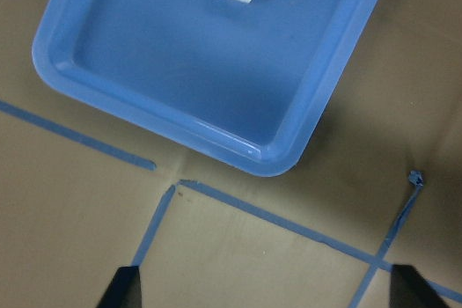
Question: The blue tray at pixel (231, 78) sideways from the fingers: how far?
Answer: 0.016m left

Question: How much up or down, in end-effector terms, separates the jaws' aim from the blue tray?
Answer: 0.076m up

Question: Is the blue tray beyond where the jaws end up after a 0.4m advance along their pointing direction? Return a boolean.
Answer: False

